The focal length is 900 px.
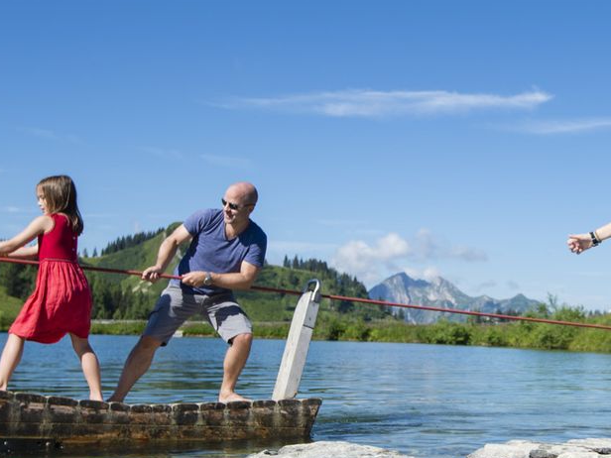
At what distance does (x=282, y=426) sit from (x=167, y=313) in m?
1.71

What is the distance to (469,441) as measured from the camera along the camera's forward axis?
9862 mm

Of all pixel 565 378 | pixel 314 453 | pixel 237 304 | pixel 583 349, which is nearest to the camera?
pixel 314 453

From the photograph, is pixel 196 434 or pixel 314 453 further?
pixel 196 434

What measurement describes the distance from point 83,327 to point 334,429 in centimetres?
394

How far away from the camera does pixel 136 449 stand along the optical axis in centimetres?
864

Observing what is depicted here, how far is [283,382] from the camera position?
390 inches

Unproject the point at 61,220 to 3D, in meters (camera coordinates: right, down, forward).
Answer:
(-2.20, -0.06, 8.35)

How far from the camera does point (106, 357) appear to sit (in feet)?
121

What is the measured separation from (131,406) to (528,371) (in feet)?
66.1

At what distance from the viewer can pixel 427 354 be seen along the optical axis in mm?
44608

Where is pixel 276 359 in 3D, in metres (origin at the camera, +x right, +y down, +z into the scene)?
(-1.13, 5.06, 34.43)

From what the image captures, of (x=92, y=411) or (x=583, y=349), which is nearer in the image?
(x=92, y=411)

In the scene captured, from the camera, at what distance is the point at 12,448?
812 centimetres

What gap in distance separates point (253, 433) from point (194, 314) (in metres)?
1.42

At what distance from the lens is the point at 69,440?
328 inches

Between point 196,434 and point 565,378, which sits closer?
point 196,434

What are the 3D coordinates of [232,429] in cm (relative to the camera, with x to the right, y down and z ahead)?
(-76, 211, 928)

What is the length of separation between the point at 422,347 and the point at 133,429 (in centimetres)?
5223

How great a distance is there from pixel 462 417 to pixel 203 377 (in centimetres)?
1048

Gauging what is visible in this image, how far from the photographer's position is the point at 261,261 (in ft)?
32.3

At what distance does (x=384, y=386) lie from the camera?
1987 cm

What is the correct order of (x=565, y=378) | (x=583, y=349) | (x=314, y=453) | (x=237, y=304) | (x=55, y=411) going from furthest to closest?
1. (x=583, y=349)
2. (x=565, y=378)
3. (x=237, y=304)
4. (x=55, y=411)
5. (x=314, y=453)
